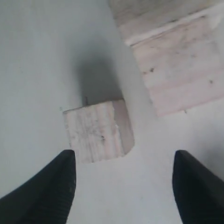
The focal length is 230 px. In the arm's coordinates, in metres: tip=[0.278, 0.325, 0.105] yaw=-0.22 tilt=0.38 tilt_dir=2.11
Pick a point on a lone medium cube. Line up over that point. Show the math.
Lone medium cube: at (97, 130)
Where the gripper would land: (154, 126)
Offset right in the picture ≈ -0.044 m
Offset up in the picture ≈ 0.001 m
Picture right, in the arm's axes = (cos(yaw), sin(yaw)) = (cos(-0.22), sin(-0.22)) = (0.976, -0.218)
Picture up, in the arm's axes = (-sin(yaw), cos(yaw)) = (0.218, 0.976)
Move = offset right × picture right + offset up × picture up = -0.044 × (0.976, -0.218) + 0.001 × (0.218, 0.976) = (-0.043, 0.011) m
Target = tip + move = (0.278, 0.325) + (-0.043, 0.011) = (0.235, 0.336) m
Distance to move = √((-0.043)² + 0.011²) = 0.044 m
Lined up already (within 0.02 m)? 0.044 ≥ 0.02, so no
